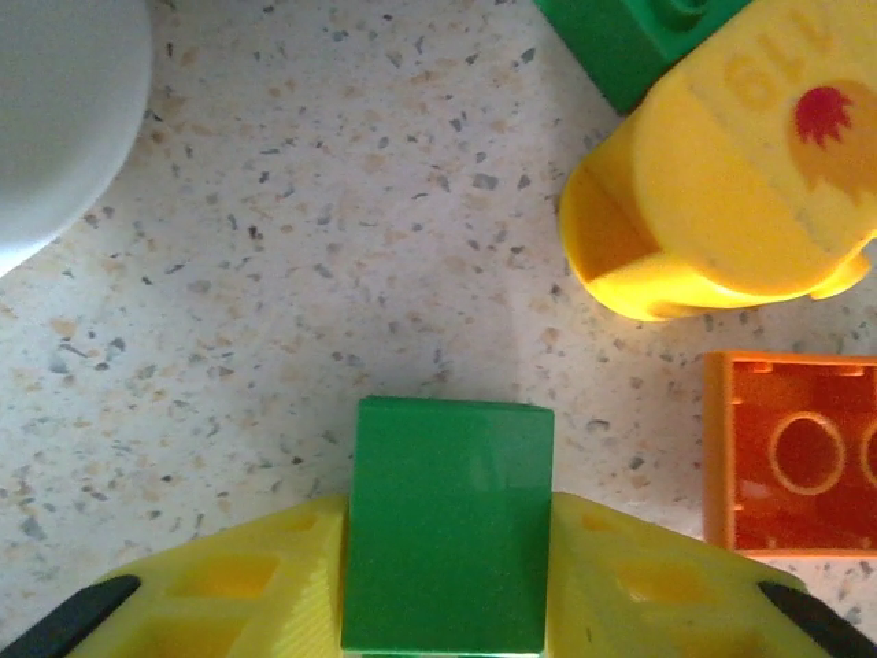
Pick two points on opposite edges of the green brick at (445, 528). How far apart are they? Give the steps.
Real size ≈ 3.1 cm
Endpoints: (349, 524), (549, 533)
Apparent size = √((549 - 349)² + (533 - 524)²) = 200 px
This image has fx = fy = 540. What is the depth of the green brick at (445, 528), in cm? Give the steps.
Depth = focal length · real size / apparent size = 540 · 3.1 / 200 = 8.4 cm
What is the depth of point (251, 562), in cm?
7.0
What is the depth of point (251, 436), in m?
0.095
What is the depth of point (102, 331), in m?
0.093
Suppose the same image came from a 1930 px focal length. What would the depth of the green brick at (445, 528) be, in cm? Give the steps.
Depth = focal length · real size / apparent size = 1930 · 3.1 / 200 = 29.9 cm
